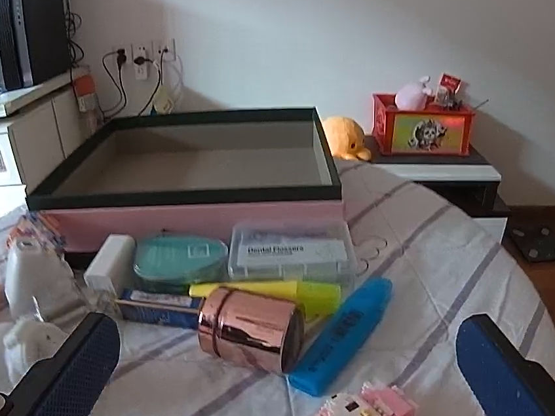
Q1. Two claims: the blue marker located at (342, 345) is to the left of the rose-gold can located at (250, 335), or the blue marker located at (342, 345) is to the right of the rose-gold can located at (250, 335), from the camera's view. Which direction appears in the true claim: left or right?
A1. right

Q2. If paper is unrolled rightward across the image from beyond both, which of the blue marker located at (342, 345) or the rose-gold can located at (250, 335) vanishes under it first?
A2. the rose-gold can

